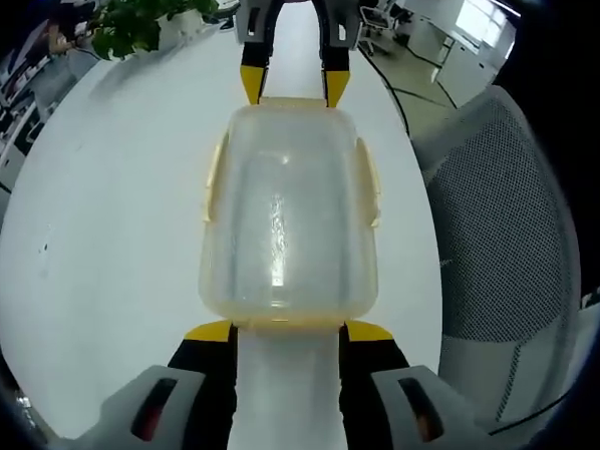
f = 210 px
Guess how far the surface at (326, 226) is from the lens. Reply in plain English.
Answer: About 188 mm from the camera.
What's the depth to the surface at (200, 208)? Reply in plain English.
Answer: 206 mm, roughly.
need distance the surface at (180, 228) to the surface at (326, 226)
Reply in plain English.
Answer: Roughly 149 mm in a straight line.
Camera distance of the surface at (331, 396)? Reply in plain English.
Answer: 150 mm.
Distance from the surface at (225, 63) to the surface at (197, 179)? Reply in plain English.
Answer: About 292 mm.
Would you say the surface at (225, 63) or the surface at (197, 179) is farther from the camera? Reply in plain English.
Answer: Probably the surface at (225, 63).
